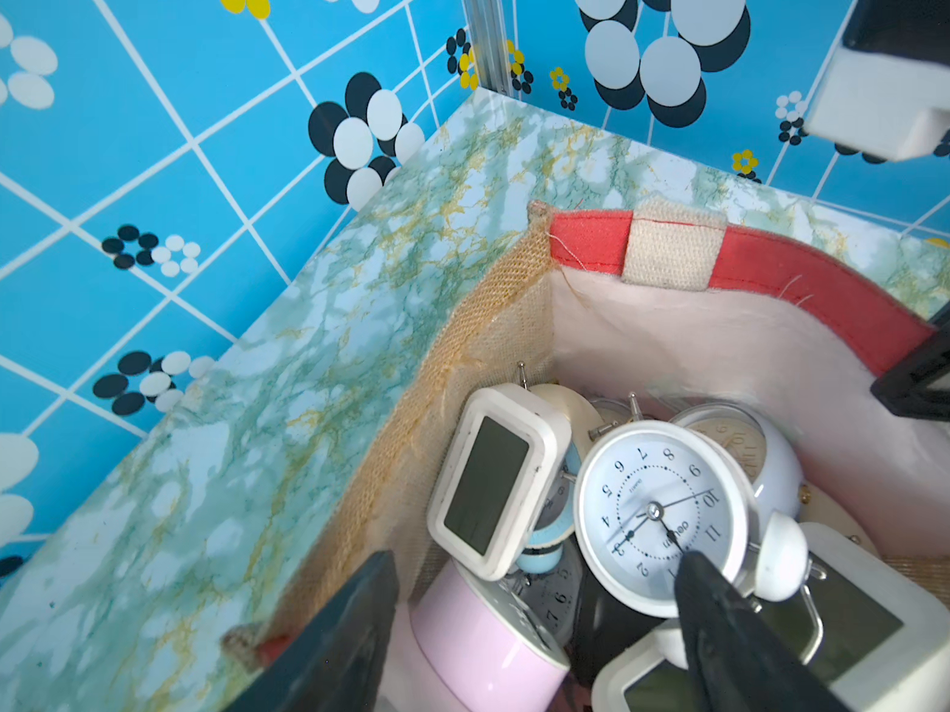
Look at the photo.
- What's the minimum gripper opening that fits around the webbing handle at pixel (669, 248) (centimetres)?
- 4 centimetres
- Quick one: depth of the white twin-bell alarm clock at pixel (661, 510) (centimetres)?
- Roughly 20 centimetres from the viewpoint.
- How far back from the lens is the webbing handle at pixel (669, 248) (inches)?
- 7 inches from the camera.
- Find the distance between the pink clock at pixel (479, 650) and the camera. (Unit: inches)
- I'd estimate 8 inches.
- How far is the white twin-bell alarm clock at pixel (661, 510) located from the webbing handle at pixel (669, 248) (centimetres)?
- It comes to 11 centimetres.
